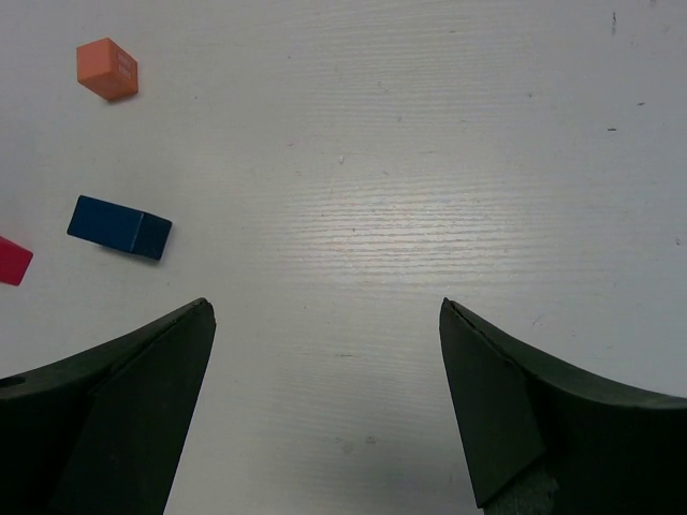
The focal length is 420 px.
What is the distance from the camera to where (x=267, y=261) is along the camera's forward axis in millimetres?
286

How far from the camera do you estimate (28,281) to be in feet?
1.089

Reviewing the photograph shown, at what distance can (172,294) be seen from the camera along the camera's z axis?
299 millimetres

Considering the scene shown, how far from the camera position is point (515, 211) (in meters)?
0.252

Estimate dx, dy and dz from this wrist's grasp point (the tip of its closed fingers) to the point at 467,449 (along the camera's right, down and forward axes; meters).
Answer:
(0.041, 0.036, -0.031)

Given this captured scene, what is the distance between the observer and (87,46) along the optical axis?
313 mm

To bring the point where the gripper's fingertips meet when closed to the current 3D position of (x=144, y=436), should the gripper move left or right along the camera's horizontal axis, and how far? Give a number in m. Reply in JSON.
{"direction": "left", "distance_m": 0.041}

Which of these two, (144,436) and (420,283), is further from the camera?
(420,283)

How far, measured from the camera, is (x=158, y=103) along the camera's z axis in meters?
0.326

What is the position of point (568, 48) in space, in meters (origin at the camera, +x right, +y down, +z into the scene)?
(0.139, -0.133, 0.258)

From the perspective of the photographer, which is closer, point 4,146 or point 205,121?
point 205,121

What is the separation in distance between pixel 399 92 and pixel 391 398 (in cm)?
19.8

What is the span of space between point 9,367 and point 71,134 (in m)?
0.192

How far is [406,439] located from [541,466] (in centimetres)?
18.6

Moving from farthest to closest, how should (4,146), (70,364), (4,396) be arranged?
1. (4,146)
2. (70,364)
3. (4,396)

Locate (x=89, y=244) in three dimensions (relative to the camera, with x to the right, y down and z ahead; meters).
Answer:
(-0.197, -0.015, 0.323)

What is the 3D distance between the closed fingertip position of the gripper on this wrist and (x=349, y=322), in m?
0.119

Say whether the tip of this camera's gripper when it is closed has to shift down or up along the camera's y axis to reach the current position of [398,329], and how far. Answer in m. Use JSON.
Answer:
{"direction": "down", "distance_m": 0.024}

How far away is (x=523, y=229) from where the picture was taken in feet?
0.818

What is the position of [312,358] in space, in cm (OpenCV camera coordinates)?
(-2.0, 6.1, 26.9)

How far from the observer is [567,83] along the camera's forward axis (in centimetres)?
25.5

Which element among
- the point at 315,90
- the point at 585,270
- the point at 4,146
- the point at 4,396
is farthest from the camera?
the point at 4,146

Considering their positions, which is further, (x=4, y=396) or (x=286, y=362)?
(x=286, y=362)

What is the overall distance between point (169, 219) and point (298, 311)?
4.84 inches

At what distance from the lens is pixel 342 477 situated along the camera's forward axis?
10.00 inches

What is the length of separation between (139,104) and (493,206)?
0.918 feet

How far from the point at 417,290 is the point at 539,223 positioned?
8.2cm
